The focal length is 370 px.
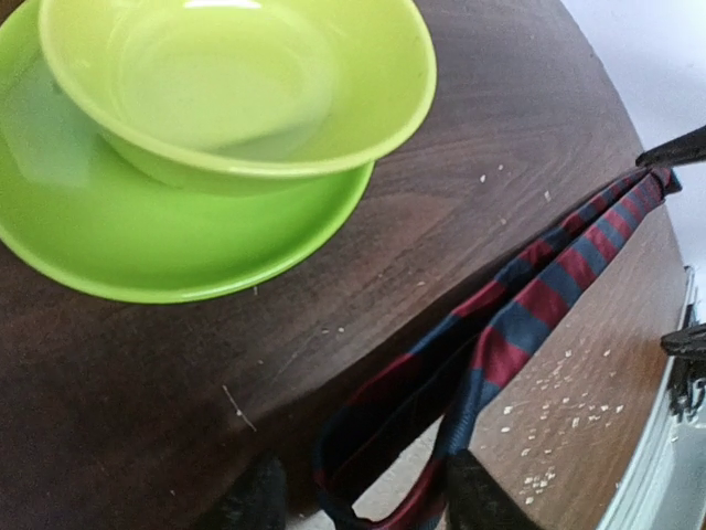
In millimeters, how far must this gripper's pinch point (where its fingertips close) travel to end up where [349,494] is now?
28

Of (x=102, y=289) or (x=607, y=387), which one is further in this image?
(x=607, y=387)

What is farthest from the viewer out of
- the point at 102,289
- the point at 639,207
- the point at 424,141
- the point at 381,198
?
the point at 639,207

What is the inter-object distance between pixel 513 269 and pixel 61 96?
209 millimetres

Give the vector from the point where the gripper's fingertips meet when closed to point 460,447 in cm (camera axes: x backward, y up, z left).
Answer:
(-0.4, 0.3, -2.7)

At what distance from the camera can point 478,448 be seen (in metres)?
0.154

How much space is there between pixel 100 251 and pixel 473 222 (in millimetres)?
159

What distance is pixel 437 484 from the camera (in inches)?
3.29

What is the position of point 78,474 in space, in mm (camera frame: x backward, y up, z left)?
(-78, -60, 85)

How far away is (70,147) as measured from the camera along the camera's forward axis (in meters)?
0.088

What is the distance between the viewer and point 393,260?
0.489ft

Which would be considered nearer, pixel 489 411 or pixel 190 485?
pixel 190 485

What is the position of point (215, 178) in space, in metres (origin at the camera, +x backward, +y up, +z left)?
(-0.072, 0.020, 0.031)

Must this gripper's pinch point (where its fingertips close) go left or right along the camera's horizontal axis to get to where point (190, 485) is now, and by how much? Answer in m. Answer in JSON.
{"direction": "left", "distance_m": 0.055}

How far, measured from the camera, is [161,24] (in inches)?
3.55

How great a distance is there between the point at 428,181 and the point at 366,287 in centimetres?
6.3

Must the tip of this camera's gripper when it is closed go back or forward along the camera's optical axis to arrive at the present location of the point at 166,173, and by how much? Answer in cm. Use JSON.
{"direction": "back", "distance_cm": 1.7}

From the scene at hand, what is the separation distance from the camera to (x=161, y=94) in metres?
0.098

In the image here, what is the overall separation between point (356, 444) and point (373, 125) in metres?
0.101

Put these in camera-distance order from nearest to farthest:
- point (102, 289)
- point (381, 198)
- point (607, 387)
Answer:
point (102, 289) → point (381, 198) → point (607, 387)

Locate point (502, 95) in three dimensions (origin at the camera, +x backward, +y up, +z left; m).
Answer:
(-0.223, 0.124, -0.096)

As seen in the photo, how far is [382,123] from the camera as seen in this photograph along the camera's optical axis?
0.099 metres

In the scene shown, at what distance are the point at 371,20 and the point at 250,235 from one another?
85 mm

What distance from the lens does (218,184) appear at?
0.081m

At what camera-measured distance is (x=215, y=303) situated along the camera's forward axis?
4.40 inches

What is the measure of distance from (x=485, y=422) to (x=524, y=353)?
0.123 feet

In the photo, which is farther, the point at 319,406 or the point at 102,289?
the point at 319,406
